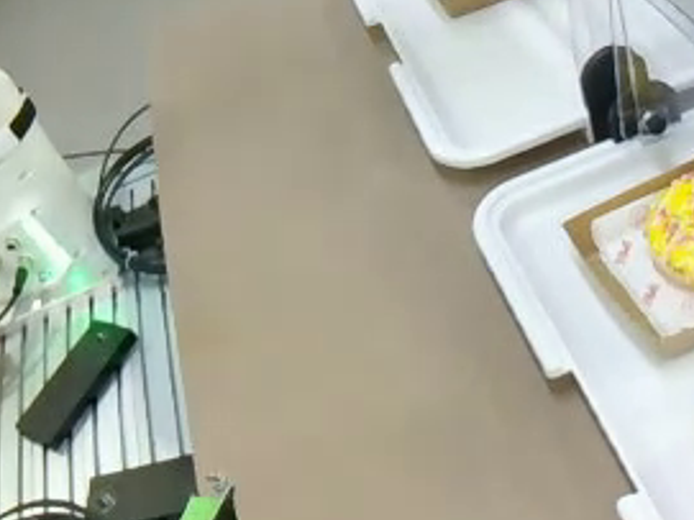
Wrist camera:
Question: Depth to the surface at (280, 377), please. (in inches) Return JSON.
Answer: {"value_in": 25.6}

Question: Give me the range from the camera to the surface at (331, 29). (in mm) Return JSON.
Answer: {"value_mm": 974}

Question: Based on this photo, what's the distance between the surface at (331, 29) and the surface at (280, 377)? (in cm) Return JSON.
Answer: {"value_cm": 46.2}

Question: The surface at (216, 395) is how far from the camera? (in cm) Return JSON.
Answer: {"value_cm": 66.0}

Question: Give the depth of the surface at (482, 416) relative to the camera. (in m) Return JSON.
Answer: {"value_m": 0.571}

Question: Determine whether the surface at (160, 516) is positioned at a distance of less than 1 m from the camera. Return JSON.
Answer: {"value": true}

